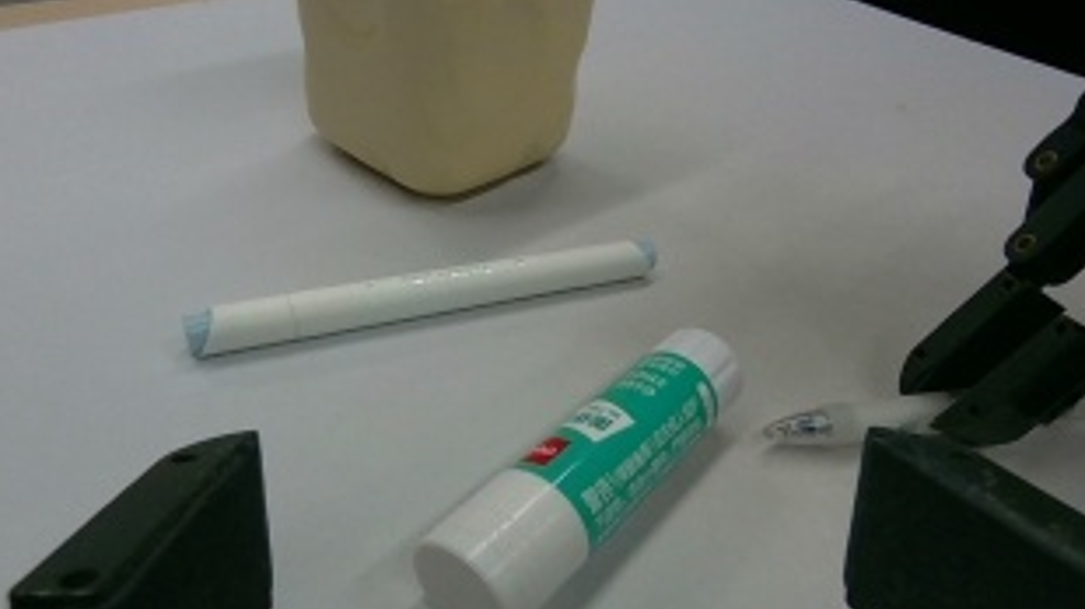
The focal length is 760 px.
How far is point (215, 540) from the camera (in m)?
0.080
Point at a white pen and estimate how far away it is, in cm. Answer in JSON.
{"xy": [313, 313], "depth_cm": 21.1}
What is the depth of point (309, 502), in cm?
17.7
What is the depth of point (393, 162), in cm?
26.6
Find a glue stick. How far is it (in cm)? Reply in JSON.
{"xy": [512, 540], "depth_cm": 14.7}
